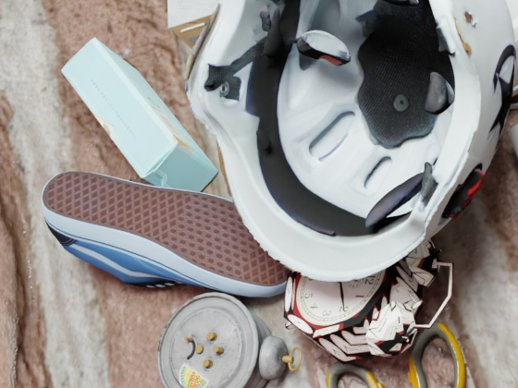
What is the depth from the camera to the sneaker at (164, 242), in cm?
80.0
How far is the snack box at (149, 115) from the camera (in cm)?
83.7
